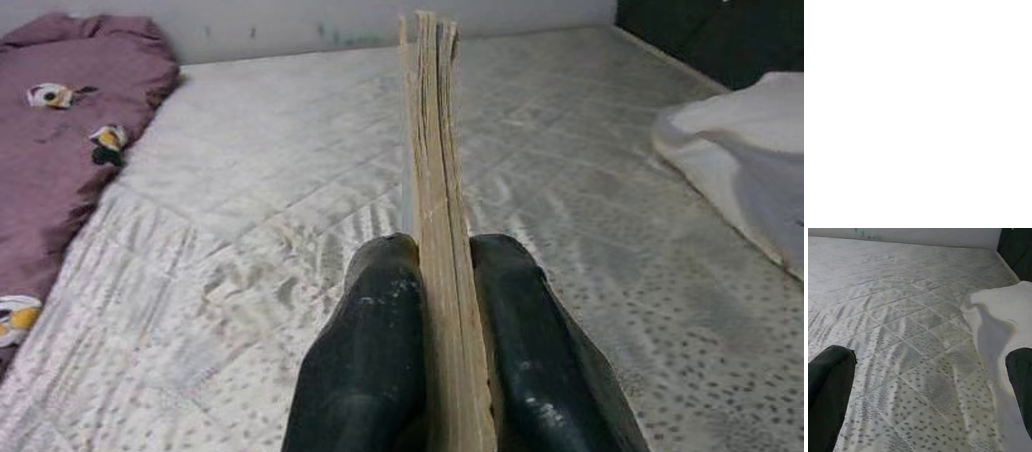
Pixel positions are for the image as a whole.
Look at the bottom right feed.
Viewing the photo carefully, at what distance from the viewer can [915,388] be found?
1.745ft

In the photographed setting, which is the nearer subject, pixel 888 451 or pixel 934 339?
pixel 888 451

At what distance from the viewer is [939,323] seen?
0.753 meters

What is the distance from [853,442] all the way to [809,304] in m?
0.537

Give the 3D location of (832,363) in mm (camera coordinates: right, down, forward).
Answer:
(-29, 8, 77)

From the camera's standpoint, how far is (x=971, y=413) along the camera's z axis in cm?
50.2

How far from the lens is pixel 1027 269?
1.009m

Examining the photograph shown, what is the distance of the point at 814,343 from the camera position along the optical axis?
0.626 meters

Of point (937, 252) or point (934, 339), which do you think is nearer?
point (934, 339)

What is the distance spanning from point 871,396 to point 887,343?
0.189 meters

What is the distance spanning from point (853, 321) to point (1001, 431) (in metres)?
0.513

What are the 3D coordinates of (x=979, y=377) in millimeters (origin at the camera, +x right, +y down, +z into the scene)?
(150, 95, 589)

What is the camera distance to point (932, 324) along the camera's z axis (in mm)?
746

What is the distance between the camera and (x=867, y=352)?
614 mm

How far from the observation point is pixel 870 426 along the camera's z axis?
448mm

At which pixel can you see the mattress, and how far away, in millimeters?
(902,319), 753 millimeters

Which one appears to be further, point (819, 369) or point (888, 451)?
point (888, 451)

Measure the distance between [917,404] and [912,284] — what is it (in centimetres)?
59.4
